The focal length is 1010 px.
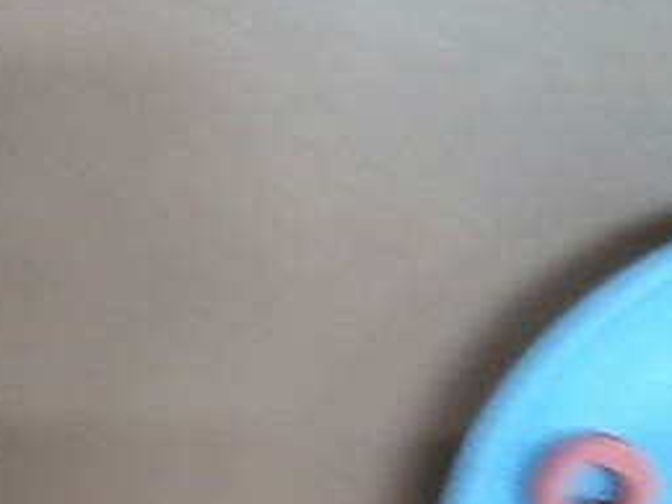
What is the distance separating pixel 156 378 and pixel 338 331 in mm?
50

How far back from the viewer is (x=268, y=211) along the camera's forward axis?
26.0 cm

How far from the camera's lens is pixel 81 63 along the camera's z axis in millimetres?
245

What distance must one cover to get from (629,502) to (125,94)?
0.17 metres

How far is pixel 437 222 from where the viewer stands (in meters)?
0.27

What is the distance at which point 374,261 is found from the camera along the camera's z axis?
0.879ft

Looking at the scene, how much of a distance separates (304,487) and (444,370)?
0.05 m

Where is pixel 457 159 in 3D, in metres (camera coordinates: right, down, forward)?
(0.030, -0.023, 0.267)

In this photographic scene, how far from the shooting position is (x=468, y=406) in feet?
0.92

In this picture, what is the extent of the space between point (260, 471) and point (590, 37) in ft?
0.46

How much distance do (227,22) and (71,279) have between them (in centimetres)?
7.4

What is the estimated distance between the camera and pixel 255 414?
0.884ft

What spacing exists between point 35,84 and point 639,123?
0.15 meters

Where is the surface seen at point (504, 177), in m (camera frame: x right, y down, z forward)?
(0.042, -0.018, 0.270)

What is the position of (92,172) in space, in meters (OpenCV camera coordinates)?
(-0.061, -0.020, 0.250)

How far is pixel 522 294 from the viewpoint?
0.909 feet

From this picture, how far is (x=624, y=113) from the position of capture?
0.897ft

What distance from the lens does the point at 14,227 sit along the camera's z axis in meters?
0.25
